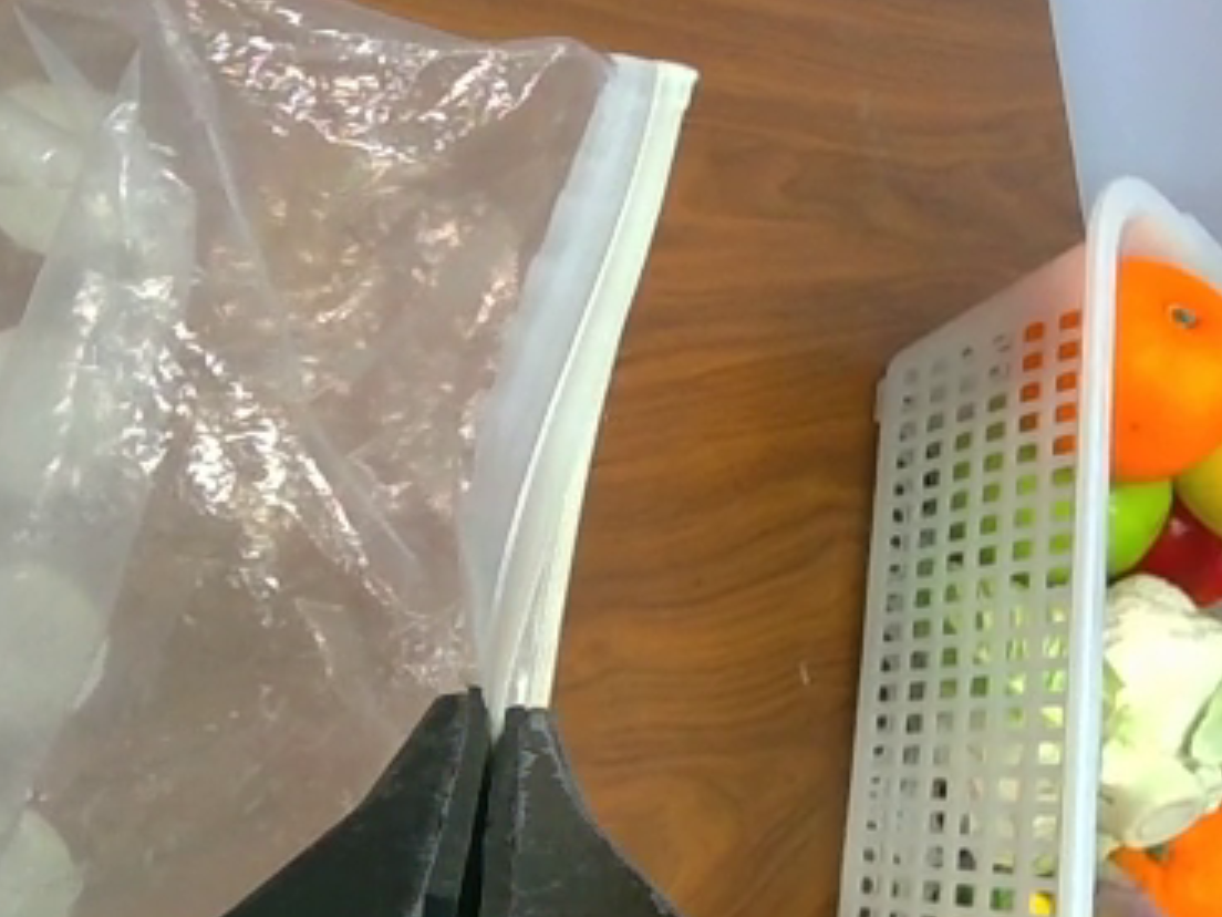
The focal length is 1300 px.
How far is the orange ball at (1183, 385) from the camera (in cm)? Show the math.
True size: about 6.3 cm
Edges: (1180, 472), (1189, 273)
Size in pixels = sqrt((1189 - 1180)^2 + (472 - 273)^2) = 199 px
Distance = focal length * true size / size in pixels = 1300 * 6.3 / 199 = 41.2 cm
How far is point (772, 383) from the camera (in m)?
0.442
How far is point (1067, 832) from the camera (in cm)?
34.4
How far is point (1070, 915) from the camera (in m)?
0.337
